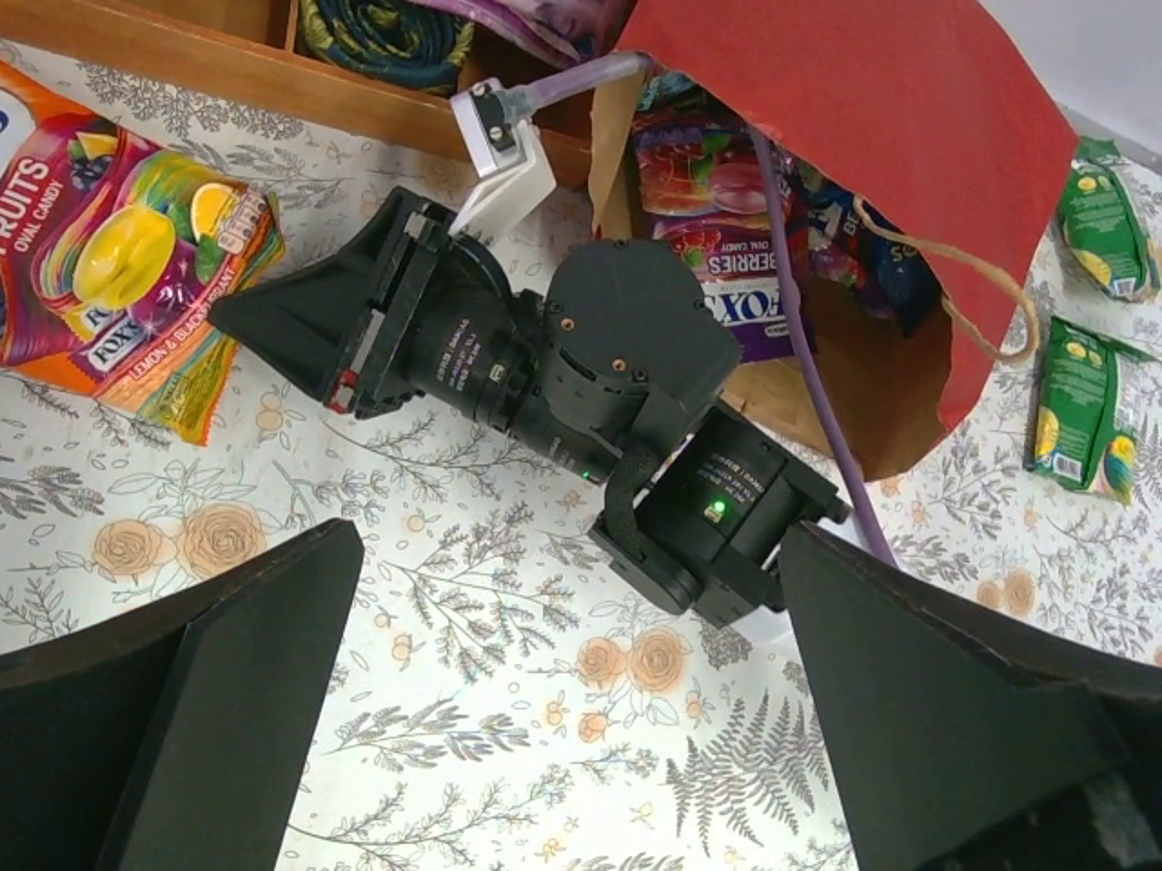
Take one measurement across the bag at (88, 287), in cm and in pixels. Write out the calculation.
Actual size: about 11.9 cm
Edge pixels: (50, 381), (147, 142)
Size in the image = sqrt((147 - 50)^2 + (381 - 142)^2) = 258 px
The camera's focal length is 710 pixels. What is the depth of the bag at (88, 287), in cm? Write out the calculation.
Distance from the camera = focal length * actual size / size in the image = 710 * 11.9 / 258 = 32.7 cm
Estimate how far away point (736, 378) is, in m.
0.489
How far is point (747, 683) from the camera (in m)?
0.473
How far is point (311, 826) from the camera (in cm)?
35.4
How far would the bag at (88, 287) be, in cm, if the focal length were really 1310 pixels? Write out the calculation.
Distance from the camera = focal length * actual size / size in the image = 1310 * 11.9 / 258 = 60.4 cm
